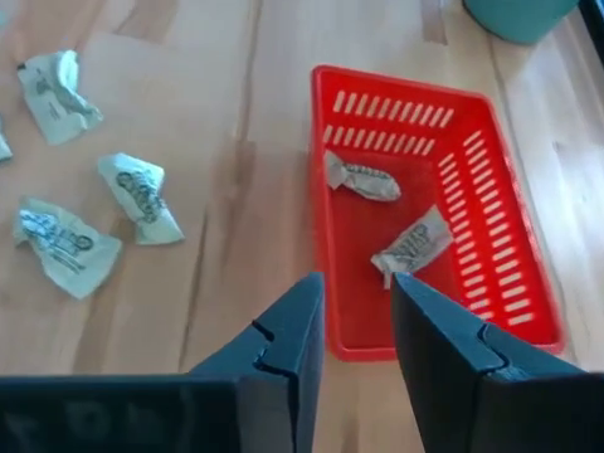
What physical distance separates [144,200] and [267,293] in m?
0.08

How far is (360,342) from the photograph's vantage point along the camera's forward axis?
0.693 ft

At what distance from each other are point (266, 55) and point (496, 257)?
204 millimetres

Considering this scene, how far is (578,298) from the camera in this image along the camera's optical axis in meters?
0.26

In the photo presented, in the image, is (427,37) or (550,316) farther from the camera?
(427,37)

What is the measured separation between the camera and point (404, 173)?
0.27 metres

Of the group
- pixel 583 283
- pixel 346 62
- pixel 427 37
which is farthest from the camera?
pixel 427 37

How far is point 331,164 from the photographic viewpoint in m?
0.25

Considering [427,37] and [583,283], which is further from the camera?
[427,37]

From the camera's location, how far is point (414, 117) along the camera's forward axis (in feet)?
0.81

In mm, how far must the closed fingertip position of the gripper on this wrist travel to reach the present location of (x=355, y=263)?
124

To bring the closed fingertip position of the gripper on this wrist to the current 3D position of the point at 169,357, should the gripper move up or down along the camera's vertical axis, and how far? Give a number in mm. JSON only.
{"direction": "down", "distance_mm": 42}

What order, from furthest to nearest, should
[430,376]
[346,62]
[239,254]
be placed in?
[346,62] → [239,254] → [430,376]

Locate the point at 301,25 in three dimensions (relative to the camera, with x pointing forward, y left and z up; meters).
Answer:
(0.315, 0.000, 0.154)

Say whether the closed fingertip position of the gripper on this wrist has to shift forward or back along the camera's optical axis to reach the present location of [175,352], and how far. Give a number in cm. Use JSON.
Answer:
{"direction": "forward", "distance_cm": 8.5}

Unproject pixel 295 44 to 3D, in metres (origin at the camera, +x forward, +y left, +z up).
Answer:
(0.304, 0.005, 0.135)

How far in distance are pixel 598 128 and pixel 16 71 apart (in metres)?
0.44

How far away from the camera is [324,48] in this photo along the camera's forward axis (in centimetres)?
30.9

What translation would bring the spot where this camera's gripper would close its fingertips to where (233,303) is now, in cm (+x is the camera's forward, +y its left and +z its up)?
(10.1, 5.2, -2.1)

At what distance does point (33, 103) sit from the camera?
230 mm

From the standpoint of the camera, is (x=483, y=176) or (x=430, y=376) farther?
(x=483, y=176)

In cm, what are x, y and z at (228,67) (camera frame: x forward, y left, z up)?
(27.8, 4.9, 10.7)

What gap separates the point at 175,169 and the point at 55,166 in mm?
59

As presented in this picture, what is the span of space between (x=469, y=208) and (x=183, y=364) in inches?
7.03

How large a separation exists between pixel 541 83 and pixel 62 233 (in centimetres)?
39.1

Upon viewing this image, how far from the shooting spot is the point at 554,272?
266 millimetres

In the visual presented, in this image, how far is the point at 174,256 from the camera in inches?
8.41
